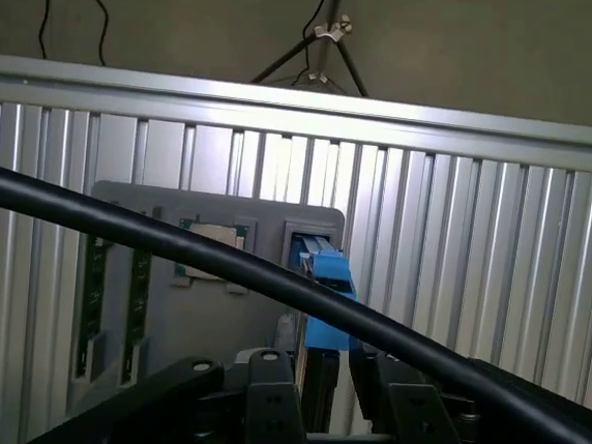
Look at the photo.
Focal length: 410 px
Has the disk at pixel (323, 269) got more than 73 millimeters of space between it and the camera? yes
Is the point at (137, 410) nearer to the camera than the point at (477, 207), or the other way round? Reply in plain English. That's the point at (137, 410).
Along the viewing direction, how far away is the point at (106, 244)? Reply in plain English. I'd estimate 324 millimeters.
farther from camera: the point at (477, 92) than the point at (67, 108)? yes
Which has the larger distance to the camera, the point at (446, 97) or the point at (185, 326)? Reply in plain English. The point at (446, 97).
Find the distance between the disk at pixel (323, 269) and the point at (446, 97). Reply in plain English. They're about 1212 millimeters apart.
Straight-line distance, the point at (185, 326) to the point at (67, 108)? Reply in plain English. About 203 millimeters apart.
